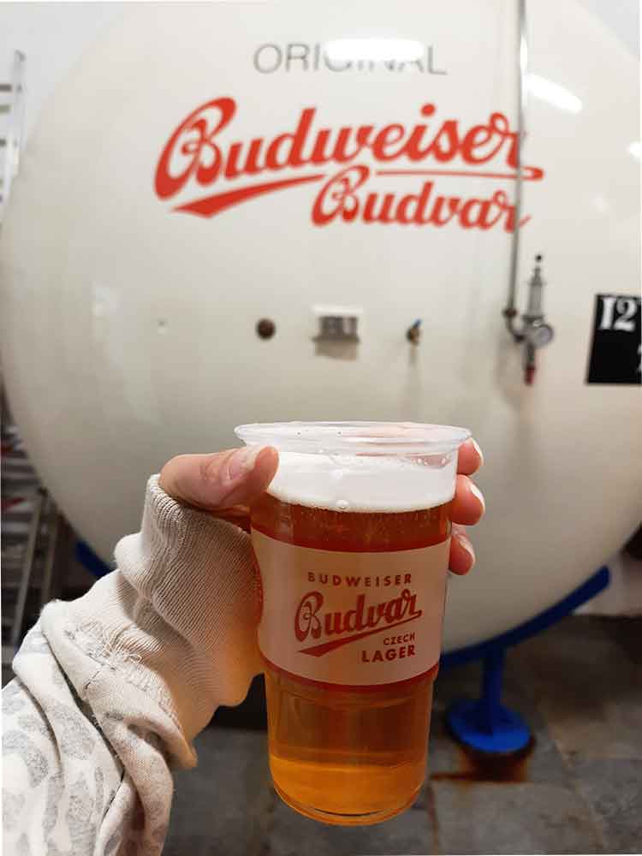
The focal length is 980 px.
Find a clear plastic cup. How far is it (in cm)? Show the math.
Location: (352, 607)
Edges: (345, 823), (359, 422)
Size in pixels = √((359 − 345)² + (823 − 422)²) = 401 px
Actual size ≈ 14.5 cm
Distance from the camera = focal length × actual size ÷ size in pixels = 980 × 14.5 ÷ 401 = 35.4 cm
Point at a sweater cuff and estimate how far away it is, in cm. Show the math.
Location: (170, 614)
Edges: (157, 478), (183, 732)
Size in pixels = √((183 − 157)² + (732 − 478)²) = 255 px
Actual size ≈ 10.6 cm
Distance from the camera = focal length × actual size ÷ size in pixels = 980 × 10.6 ÷ 255 = 40.7 cm
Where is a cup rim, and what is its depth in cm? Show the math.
Location: (354, 436)
Edges: (234, 433), (467, 438)
Size in pixels = √((467 − 234)² + (438 − 433)²) = 233 px
Actual size ≈ 8.5 cm
Distance from the camera = focal length × actual size ÷ size in pixels = 980 × 8.5 ÷ 233 = 35.8 cm
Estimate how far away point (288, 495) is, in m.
0.35
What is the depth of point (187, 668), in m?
0.41
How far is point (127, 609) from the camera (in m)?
0.41
